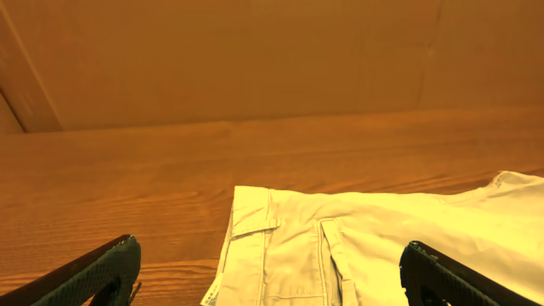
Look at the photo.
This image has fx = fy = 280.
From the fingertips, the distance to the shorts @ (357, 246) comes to 194 millimetres.
